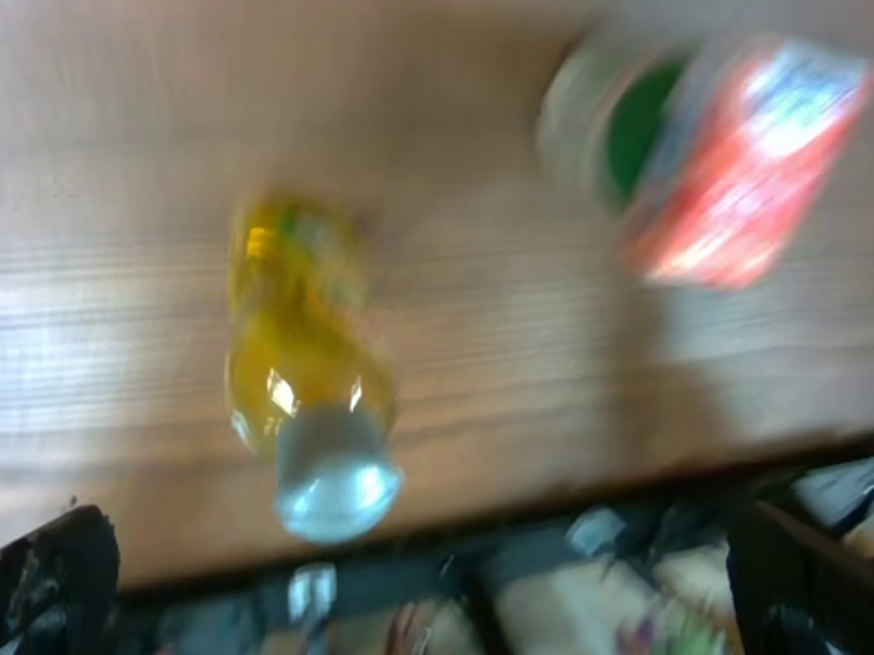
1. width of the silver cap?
3.1 centimeters
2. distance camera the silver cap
14.6 centimeters
